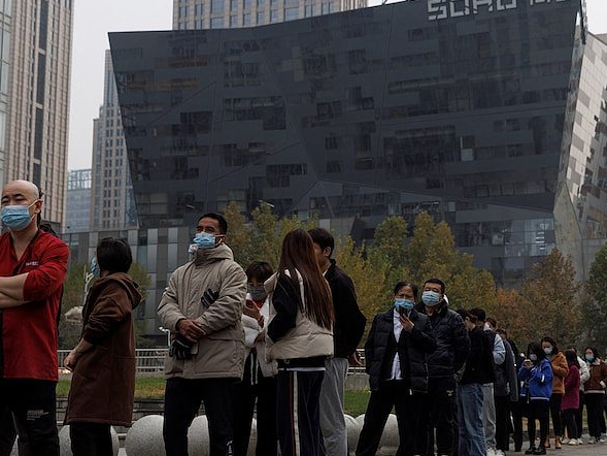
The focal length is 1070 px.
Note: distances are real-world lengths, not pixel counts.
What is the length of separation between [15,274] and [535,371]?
1161 centimetres

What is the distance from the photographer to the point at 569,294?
5906 centimetres

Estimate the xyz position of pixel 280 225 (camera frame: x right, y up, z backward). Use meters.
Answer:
(-1.33, 0.15, -63.20)

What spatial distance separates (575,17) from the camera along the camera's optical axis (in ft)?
255

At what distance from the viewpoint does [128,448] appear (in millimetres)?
10638

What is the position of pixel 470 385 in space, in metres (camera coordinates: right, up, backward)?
(2.01, -1.89, -12.81)

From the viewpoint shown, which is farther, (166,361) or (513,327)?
(513,327)

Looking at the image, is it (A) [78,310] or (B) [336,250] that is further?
(B) [336,250]

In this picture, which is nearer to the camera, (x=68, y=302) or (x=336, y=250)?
(x=336, y=250)

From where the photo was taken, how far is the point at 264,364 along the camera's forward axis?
29.1ft

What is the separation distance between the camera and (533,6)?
3111 inches

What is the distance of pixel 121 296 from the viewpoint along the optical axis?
732 centimetres

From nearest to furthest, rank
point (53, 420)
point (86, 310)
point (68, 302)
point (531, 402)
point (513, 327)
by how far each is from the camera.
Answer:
point (53, 420), point (86, 310), point (531, 402), point (513, 327), point (68, 302)

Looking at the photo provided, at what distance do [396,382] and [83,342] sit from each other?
3486 mm

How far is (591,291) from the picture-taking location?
64938mm

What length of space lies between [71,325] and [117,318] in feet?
238

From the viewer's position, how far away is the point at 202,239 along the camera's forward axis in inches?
312

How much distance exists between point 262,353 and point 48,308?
2.77 m

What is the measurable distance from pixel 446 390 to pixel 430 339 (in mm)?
989

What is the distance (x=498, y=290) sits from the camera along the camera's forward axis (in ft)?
232

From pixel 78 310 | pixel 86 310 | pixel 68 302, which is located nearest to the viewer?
pixel 86 310

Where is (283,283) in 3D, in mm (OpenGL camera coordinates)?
(-149, -421, -8166)

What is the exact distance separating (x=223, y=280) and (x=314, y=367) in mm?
998
